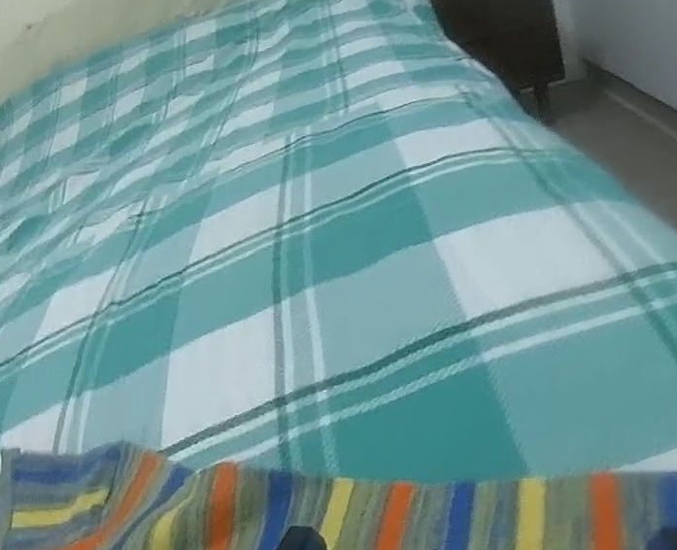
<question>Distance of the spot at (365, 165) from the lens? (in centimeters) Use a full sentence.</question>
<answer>Relative to the camera, the spot at (365, 165) sits at a depth of 46.3 centimeters.</answer>
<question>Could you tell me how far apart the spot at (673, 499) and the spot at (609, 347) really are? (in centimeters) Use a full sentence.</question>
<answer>The 3D distance between the spot at (673, 499) and the spot at (609, 347) comes to 7.9 centimeters.</answer>
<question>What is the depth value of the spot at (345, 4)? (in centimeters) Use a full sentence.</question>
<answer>In this image, the depth of the spot at (345, 4) is roughly 116.5 centimeters.</answer>
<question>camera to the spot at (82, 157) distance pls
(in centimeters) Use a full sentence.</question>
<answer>In camera coordinates, the spot at (82, 157) has a depth of 111.2 centimeters.</answer>
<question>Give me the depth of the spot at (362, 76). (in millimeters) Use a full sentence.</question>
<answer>Seen from the camera, the spot at (362, 76) lies at a depth of 747 millimeters.</answer>
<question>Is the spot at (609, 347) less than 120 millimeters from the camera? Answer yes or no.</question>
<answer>no</answer>
